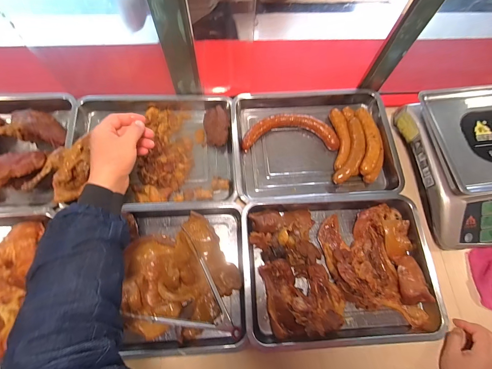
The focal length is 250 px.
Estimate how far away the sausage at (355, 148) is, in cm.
60.7
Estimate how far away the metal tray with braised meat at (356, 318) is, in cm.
52.1
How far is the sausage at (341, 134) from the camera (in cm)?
62.8
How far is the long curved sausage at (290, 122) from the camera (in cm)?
63.3
